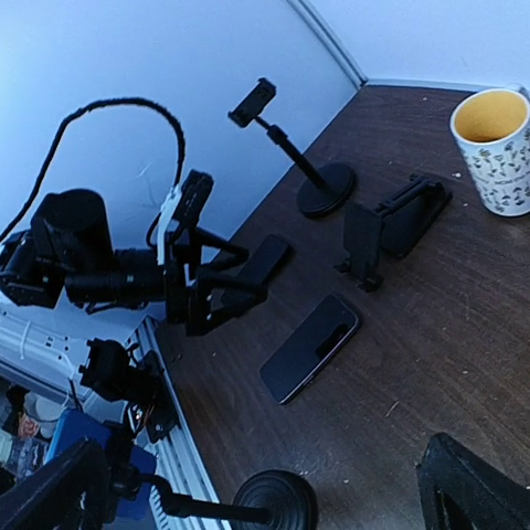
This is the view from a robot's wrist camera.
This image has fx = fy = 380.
1. How far in front of the end effector tip, along its axis, is the black phone stand at [398, 218]?
That'd be 39.4 cm.
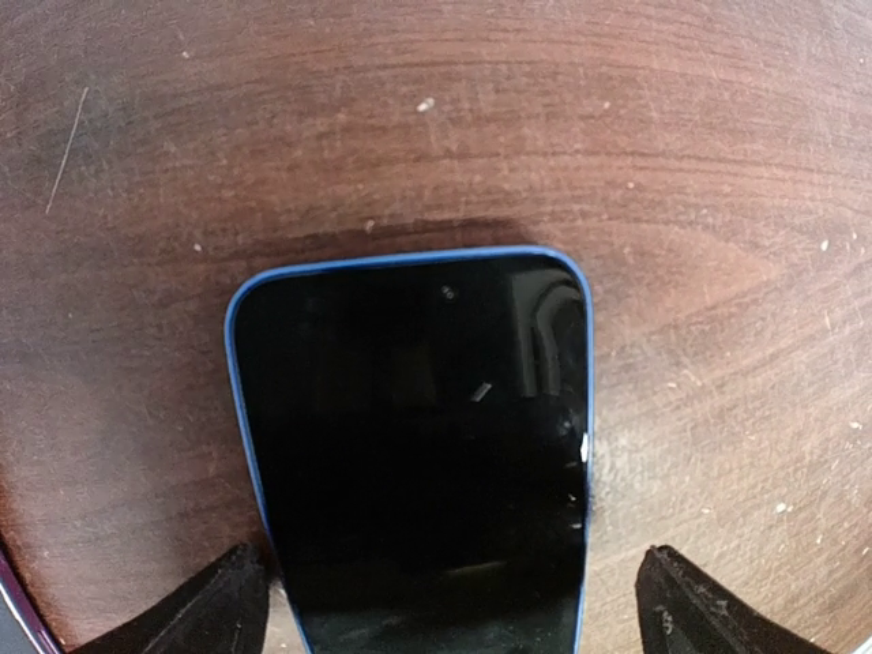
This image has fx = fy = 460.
2. How far in front of the end effector tip, along its axis, is the phone at [413, 388]?
That'd be 1.2 cm.
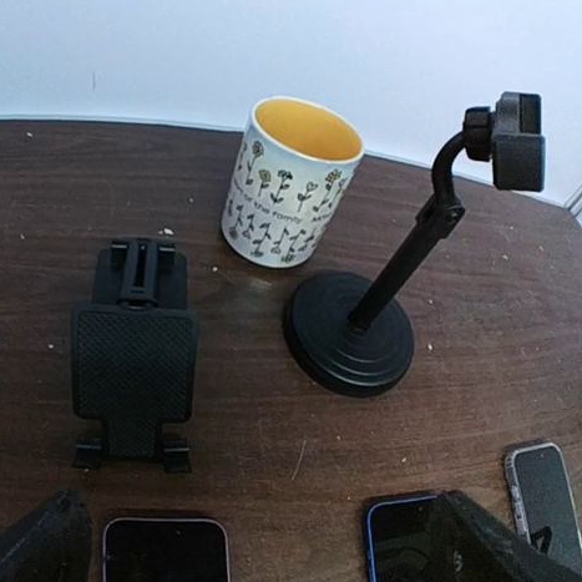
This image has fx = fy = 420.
3. How far in front of the end effector tip, along its axis, is the blue-edged phone at [396, 520]?
That'd be 10.2 cm.
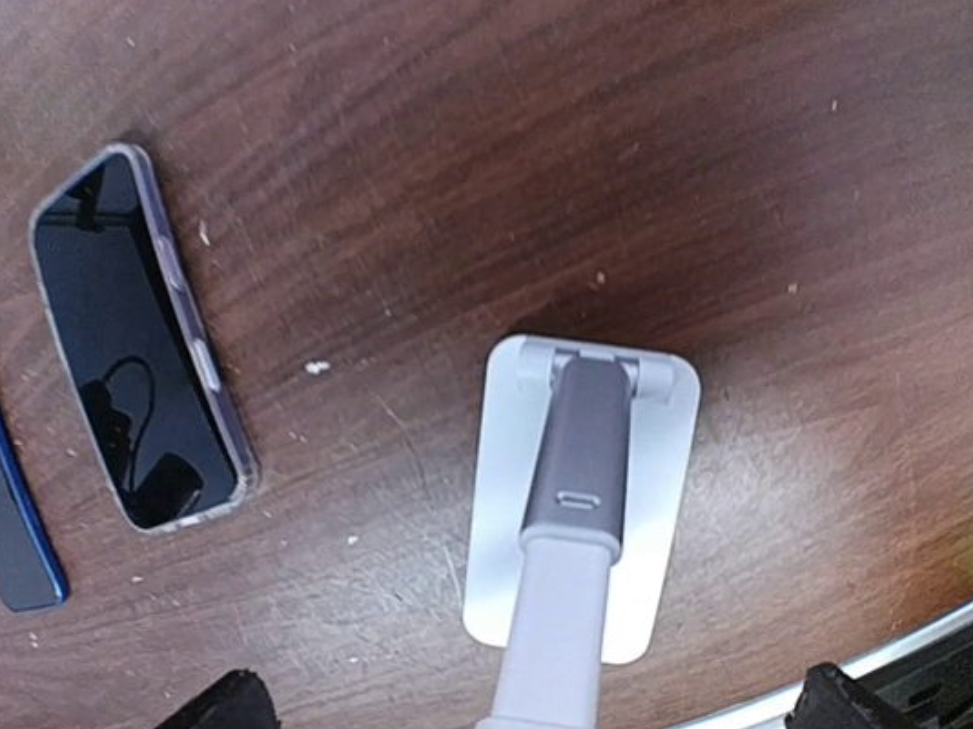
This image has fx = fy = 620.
4. How far in front of the end effector tip, along its axis, is the blue-edged phone at [0, 527]?
That'd be 12.5 cm.
